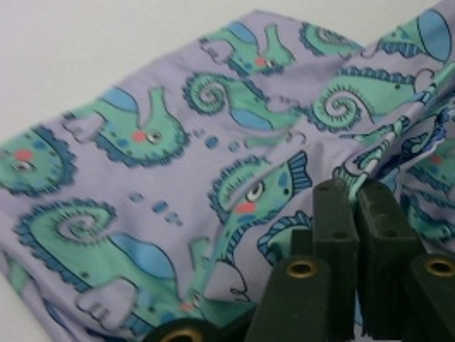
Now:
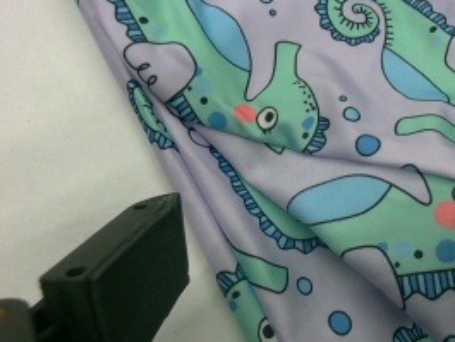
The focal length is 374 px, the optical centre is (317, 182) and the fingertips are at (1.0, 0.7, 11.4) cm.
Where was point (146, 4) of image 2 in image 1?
[83, 260]
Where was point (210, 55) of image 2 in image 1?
[142, 277]
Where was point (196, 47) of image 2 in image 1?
[130, 274]
